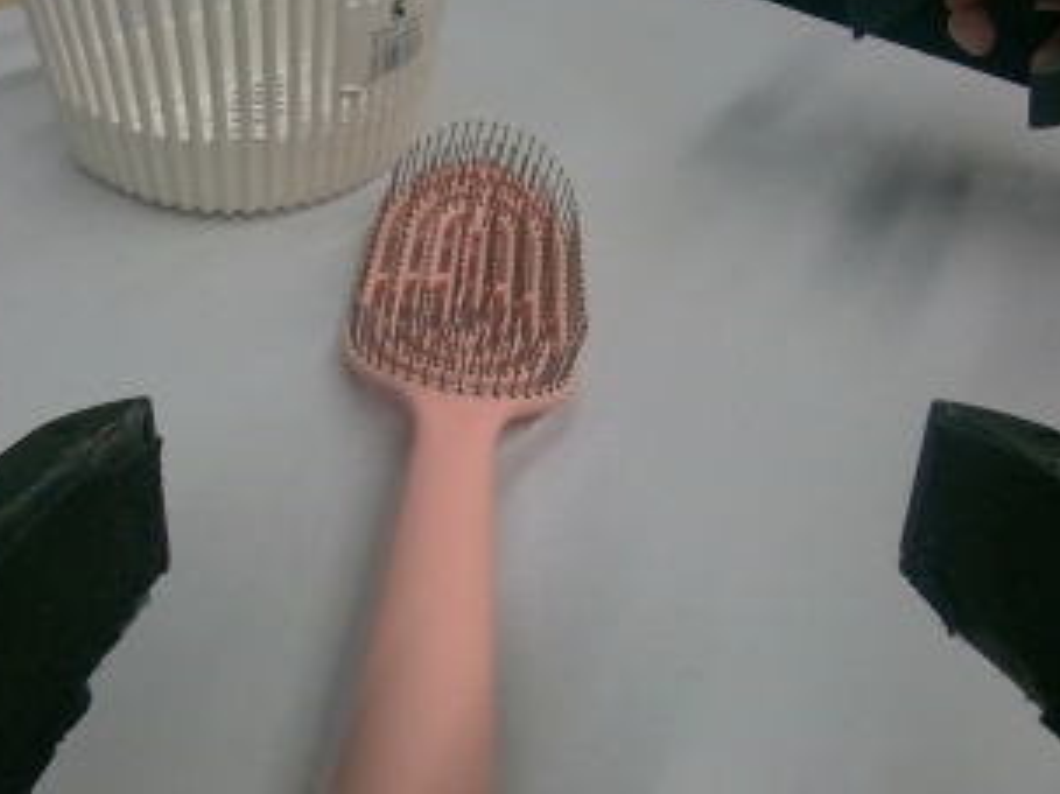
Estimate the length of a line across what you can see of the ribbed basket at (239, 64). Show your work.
Real span ≈ 13.1 cm
Edge pixels: (50, 83), (428, 83)
Apparent span = 428 - 50 = 378 px
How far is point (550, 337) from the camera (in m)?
0.241
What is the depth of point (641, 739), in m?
0.168
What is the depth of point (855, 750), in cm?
17.3
